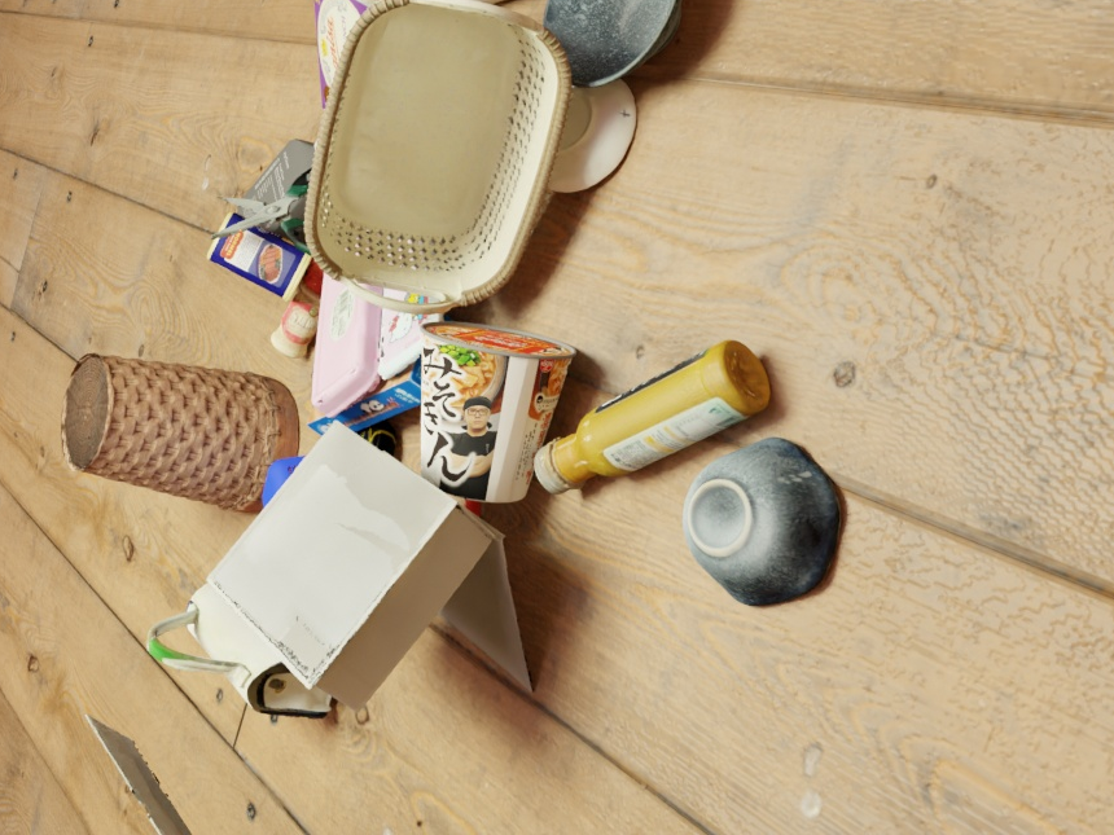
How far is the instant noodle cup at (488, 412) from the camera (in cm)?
94.2
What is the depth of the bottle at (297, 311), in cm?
122.7
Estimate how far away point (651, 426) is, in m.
0.823
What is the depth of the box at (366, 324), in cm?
108.3
